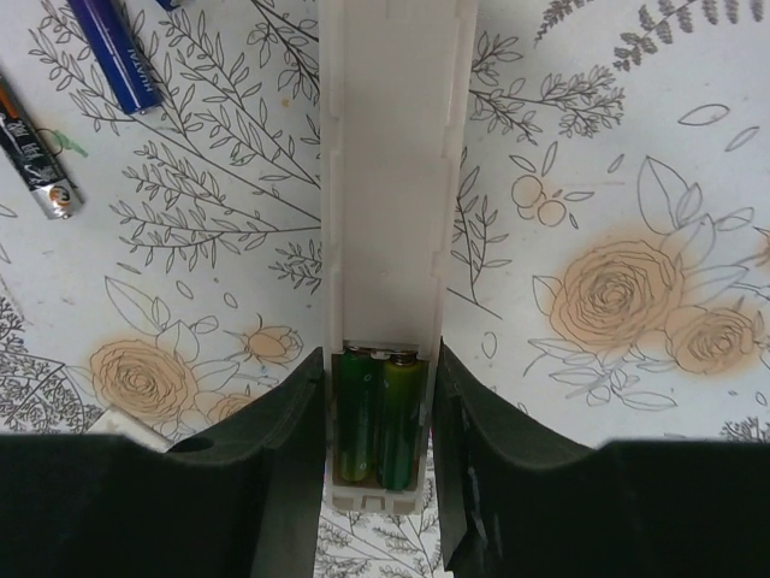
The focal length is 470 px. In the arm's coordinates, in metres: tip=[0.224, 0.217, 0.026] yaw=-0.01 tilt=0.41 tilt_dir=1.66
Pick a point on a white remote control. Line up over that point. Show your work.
White remote control: pixel (391, 169)
Going straight down, the gripper lands at: (381, 355)
Offset right in the image: about 0.003 m
Offset up in the image: about 0.062 m
Image right, in the arm's axes = (cos(yaw), sin(yaw)) = (cos(-0.01), sin(-0.01)) = (1.000, -0.010)
Image up, in the arm's axes = (-sin(yaw), cos(yaw)) = (0.010, 1.000)
Move = offset right * image right + offset up * image up = 0.003 * (1.000, -0.010) + 0.062 * (0.010, 1.000) = (0.004, 0.062) m
Target = tip + move = (0.224, 0.217) + (0.004, 0.062) = (0.228, 0.279) m
Distance to move = sqrt(0.004^2 + 0.062^2) = 0.062 m
Lined up before the move (within 0.02 m)? 0.062 >= 0.02, so no
